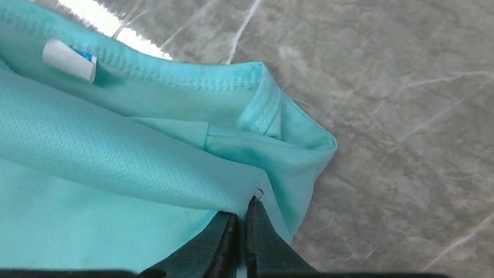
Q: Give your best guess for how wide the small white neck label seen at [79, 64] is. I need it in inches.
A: 0.5in
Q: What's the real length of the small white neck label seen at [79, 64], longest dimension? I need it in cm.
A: 2.5cm
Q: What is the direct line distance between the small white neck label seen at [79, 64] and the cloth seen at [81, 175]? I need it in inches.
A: 2.6in
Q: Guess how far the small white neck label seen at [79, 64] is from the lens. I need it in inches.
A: 6.7in
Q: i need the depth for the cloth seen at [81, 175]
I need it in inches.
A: 5.2in
